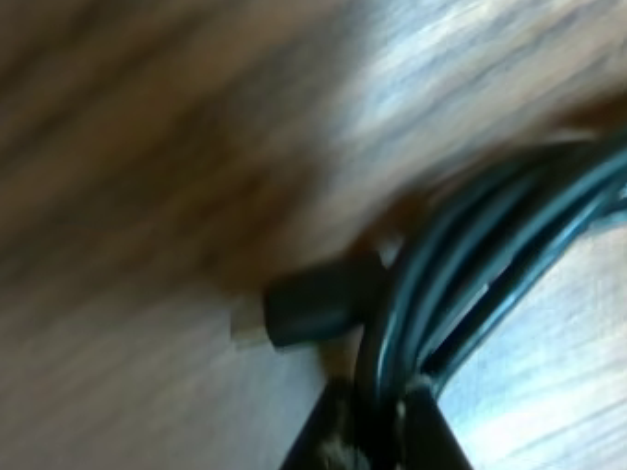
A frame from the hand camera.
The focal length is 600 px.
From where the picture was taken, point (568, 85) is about 0.10 meters away.
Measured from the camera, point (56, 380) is 0.11 meters away.
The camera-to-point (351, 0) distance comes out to 0.09 meters.
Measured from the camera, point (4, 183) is 0.10 meters away.
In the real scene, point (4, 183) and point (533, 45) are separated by 0.09 meters, point to point.
